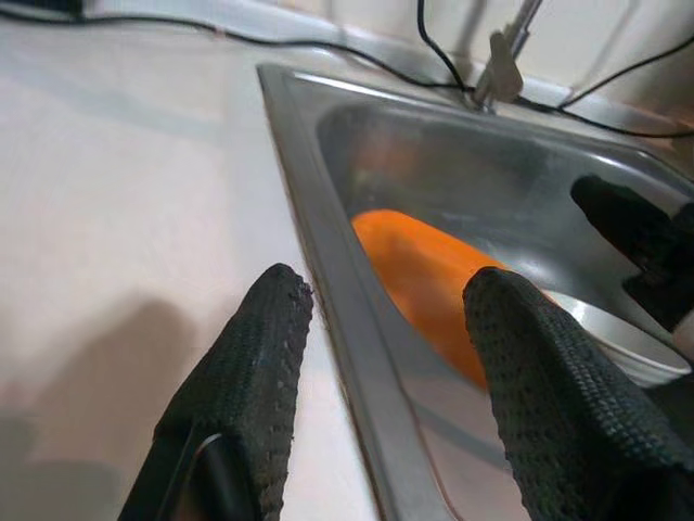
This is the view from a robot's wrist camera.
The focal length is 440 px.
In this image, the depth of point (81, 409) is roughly 13 cm.
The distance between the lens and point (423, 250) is 27 cm.
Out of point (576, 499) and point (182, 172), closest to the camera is point (576, 499).
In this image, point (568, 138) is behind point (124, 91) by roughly 25 cm.
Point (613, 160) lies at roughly 54 cm from the camera.
